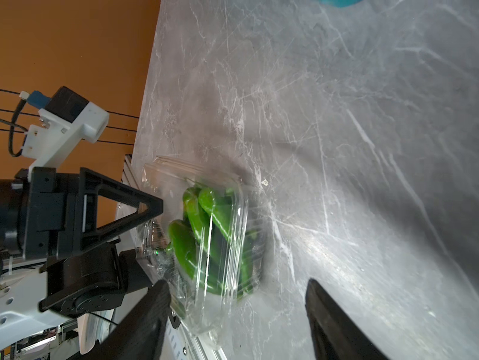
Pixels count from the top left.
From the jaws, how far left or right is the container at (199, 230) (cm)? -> left: 3.9 centimetres
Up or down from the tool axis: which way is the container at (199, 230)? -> down
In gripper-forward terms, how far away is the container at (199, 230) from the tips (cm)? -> 9.6 centimetres
